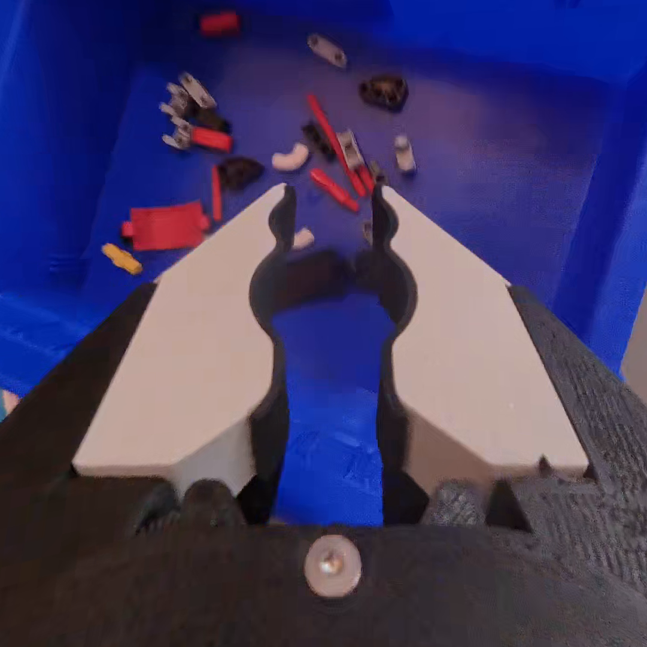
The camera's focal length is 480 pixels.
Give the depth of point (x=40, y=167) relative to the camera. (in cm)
24.4
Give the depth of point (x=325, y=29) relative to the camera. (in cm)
23.6
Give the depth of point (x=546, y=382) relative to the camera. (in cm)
7.7
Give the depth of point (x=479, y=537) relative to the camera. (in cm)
5.8
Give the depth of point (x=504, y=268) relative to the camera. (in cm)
23.1
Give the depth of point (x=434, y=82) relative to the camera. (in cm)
22.6
